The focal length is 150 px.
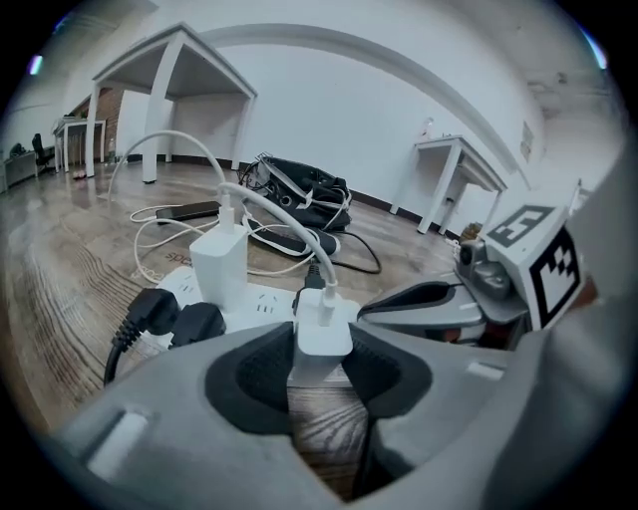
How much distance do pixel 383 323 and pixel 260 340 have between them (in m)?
0.10

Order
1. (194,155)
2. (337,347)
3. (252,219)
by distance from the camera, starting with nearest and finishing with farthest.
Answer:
(337,347), (252,219), (194,155)

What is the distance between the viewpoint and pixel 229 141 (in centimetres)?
111.9

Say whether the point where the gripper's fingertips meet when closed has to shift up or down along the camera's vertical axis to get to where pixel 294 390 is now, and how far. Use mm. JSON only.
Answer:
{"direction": "down", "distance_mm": 63}

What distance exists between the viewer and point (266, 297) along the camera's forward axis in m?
0.15

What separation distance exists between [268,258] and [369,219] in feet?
2.23

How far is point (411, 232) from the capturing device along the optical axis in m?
0.88

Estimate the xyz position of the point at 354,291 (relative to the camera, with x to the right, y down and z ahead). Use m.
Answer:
(0.059, 0.064, 0.238)

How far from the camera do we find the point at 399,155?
3.894 ft

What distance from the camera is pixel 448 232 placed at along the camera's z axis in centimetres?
155.4

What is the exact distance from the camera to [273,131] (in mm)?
1104

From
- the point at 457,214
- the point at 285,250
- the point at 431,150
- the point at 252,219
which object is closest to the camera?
the point at 285,250

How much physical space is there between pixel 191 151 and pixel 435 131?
2.47 m

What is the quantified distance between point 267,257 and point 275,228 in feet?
0.43

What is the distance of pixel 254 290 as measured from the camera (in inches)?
5.92

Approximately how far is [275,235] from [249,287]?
0.525ft

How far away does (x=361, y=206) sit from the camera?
1127mm

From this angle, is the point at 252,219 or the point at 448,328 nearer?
the point at 448,328

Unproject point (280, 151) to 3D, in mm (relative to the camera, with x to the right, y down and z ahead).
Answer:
(-343, -912, 1197)

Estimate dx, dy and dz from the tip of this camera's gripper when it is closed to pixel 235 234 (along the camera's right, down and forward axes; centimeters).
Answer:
(-7.4, -6.8, 0.1)

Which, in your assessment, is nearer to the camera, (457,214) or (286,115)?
(286,115)

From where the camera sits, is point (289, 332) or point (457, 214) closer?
point (289, 332)

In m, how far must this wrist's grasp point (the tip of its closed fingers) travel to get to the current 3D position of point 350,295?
0.13

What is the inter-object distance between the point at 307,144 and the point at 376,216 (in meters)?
0.89

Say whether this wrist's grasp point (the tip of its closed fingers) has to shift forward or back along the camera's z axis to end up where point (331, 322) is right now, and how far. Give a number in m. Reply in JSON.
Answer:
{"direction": "back", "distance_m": 0.021}

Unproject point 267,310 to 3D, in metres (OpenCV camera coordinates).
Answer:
(-0.048, 0.055, 0.134)

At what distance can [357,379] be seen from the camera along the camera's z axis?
2.84 inches
